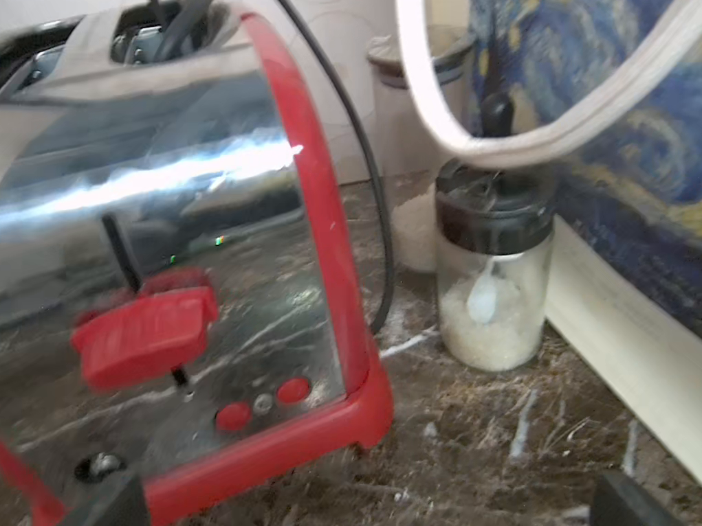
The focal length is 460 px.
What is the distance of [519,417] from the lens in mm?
256

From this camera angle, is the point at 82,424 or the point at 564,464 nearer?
the point at 82,424

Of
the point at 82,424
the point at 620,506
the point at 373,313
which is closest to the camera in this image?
the point at 620,506

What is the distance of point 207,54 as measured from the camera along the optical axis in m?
0.179

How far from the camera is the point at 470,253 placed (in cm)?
23.1

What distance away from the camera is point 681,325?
20.2 centimetres

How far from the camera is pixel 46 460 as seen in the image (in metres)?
0.190

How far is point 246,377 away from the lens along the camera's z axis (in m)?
0.203

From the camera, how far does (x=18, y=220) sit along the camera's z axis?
153mm

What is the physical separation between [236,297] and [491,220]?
120 mm

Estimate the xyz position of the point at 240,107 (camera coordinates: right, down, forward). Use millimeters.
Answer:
(-40, -54, 168)

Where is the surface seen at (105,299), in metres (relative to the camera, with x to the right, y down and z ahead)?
(-0.085, 0.011, 0.165)

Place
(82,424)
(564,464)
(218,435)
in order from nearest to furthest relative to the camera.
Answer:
(82,424), (218,435), (564,464)

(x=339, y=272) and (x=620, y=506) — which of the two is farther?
(x=339, y=272)

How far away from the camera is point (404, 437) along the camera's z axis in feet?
0.849

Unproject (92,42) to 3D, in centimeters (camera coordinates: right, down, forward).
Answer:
(-11.1, -9.0, 20.0)

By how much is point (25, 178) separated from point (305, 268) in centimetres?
9.8

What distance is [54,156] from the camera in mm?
156

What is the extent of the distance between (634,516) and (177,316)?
0.450 ft

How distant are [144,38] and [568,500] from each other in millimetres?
274

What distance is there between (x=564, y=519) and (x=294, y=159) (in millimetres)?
195

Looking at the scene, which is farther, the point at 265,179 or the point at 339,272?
the point at 339,272

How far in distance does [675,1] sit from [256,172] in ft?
0.470
